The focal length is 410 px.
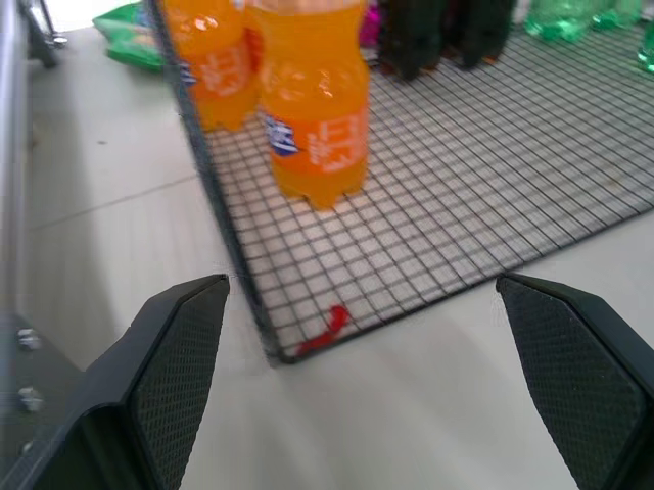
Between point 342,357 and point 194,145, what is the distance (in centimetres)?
12.0

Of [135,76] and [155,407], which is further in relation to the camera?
[135,76]

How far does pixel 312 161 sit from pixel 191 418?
0.169 m

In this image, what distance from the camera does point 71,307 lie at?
0.715 feet

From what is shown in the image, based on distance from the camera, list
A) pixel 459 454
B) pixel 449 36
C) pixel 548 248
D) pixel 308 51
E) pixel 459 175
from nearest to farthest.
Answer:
pixel 459 454 → pixel 308 51 → pixel 548 248 → pixel 459 175 → pixel 449 36

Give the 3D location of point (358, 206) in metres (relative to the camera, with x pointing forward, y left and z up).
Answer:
(0.260, -0.020, 0.026)

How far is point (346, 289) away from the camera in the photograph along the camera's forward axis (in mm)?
218

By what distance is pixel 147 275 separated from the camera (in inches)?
9.15

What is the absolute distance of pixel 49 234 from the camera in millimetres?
257

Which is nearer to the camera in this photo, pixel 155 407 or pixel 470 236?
pixel 155 407

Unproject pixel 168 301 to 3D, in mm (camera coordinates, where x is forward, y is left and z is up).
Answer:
(78, 31, -11)

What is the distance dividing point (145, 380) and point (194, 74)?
26.8cm

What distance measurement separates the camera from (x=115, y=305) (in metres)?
0.220

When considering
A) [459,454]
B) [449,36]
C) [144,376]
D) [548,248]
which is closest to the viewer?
[144,376]

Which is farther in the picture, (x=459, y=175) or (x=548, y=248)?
(x=459, y=175)

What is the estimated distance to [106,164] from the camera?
0.304 m

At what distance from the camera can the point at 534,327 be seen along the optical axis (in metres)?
0.087

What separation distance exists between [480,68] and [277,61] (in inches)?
9.92

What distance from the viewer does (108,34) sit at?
39.3cm

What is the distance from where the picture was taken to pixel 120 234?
0.256 m

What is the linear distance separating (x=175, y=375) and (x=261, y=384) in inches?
4.76

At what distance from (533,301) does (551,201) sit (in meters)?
0.194

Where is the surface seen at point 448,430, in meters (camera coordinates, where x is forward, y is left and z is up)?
(0.163, -0.049, -0.075)
